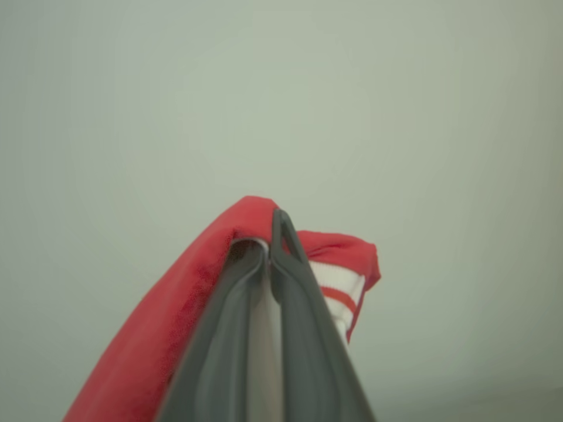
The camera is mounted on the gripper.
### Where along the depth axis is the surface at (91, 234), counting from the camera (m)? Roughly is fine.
Approximately 0.61 m.

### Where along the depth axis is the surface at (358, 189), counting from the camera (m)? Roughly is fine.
Approximately 0.77 m.

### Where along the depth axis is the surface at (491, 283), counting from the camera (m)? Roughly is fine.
Approximately 0.89 m.

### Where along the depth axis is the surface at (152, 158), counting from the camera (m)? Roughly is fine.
Approximately 0.64 m.

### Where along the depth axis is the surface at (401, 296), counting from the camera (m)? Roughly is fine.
Approximately 0.81 m.

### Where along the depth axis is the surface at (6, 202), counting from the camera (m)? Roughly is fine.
Approximately 0.56 m.

